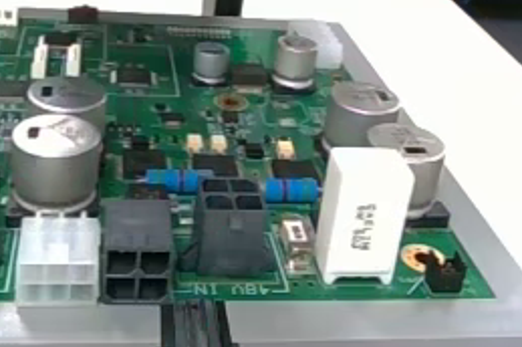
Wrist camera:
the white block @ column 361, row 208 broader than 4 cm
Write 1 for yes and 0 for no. 0
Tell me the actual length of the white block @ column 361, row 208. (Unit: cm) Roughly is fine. 3 cm
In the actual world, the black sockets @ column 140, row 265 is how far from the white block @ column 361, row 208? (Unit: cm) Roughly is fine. 4 cm
